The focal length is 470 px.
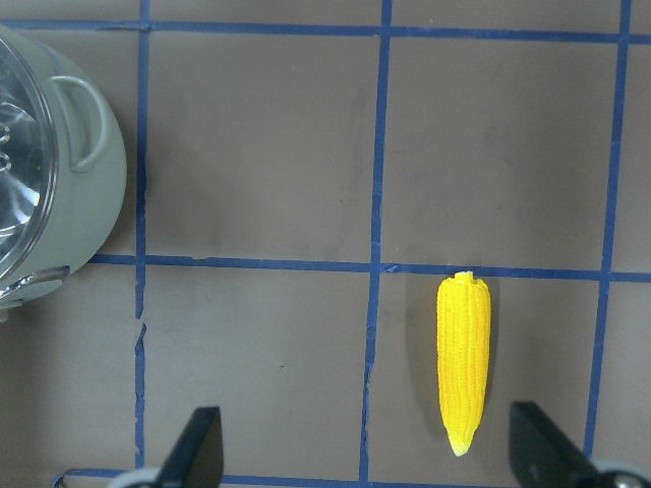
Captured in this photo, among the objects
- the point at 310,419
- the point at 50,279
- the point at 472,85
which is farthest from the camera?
the point at 310,419

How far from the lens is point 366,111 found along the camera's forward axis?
474 mm

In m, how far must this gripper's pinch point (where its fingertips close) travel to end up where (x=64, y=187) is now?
0.311

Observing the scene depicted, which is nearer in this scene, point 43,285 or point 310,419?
point 43,285

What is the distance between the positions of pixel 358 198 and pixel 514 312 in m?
0.200

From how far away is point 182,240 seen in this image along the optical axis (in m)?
0.490

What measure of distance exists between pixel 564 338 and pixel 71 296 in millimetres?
518

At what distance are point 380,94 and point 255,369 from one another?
313 mm

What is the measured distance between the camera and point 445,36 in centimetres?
46.6

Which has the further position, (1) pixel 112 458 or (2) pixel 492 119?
(1) pixel 112 458

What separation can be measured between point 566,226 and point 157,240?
420 mm

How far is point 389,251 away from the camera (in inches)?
19.15

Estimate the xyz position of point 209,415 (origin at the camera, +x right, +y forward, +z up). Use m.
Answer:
(-0.035, 0.139, -0.050)

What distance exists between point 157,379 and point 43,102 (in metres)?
0.297

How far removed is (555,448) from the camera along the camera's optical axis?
0.382 feet

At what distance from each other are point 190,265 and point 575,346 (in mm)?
409

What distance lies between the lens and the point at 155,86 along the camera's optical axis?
47.7 centimetres

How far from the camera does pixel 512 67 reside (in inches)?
18.39

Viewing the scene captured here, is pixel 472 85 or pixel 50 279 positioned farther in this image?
pixel 472 85

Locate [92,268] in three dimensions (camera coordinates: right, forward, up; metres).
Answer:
(-0.246, 0.495, -0.024)

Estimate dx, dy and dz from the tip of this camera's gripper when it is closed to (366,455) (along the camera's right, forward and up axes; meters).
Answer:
(0.030, 0.346, -0.168)

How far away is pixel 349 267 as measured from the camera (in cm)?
48.9

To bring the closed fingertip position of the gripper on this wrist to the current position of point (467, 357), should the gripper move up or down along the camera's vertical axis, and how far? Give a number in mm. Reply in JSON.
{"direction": "down", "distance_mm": 48}

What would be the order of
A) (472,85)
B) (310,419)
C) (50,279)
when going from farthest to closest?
(310,419) → (472,85) → (50,279)

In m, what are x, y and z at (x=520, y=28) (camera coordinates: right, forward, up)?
(0.190, 0.464, 0.214)

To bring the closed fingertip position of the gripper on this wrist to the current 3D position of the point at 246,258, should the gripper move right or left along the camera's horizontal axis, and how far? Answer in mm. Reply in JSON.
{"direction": "left", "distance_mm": 96}

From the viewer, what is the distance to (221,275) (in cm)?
49.3
